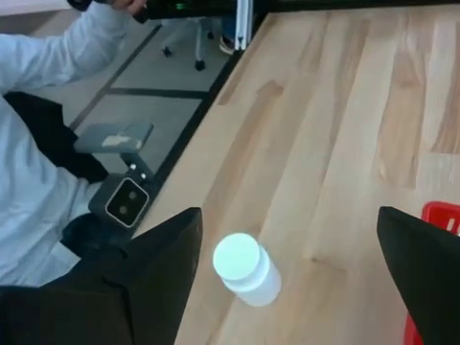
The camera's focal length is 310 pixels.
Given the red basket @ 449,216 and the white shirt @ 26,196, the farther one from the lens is the white shirt.
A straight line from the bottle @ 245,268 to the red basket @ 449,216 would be 15.0 centimeters long.
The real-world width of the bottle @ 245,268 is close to 3.8 centimeters.
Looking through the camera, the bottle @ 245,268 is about 21.8 centimeters away.
